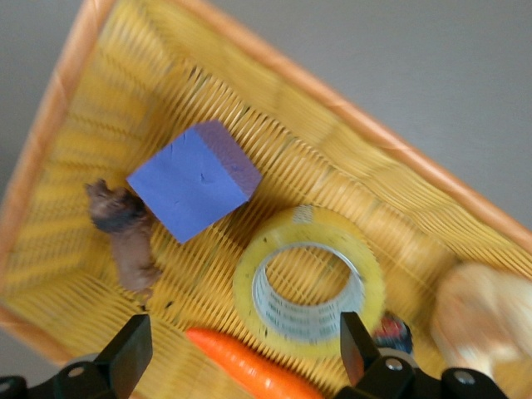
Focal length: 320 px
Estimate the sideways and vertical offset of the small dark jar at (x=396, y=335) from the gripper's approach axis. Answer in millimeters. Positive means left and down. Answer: -111, 54
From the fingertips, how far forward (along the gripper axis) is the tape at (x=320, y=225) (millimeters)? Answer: 59
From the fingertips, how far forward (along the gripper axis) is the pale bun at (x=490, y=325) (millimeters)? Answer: 40
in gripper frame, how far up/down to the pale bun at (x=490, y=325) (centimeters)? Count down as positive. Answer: 2.7
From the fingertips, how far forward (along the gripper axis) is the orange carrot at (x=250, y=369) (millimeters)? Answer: 111
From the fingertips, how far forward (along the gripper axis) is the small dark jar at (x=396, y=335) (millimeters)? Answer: 77
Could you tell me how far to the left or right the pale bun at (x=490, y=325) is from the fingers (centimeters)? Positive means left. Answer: -15.7
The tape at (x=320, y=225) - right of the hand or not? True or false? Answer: True
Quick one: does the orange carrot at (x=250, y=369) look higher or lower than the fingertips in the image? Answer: Lower
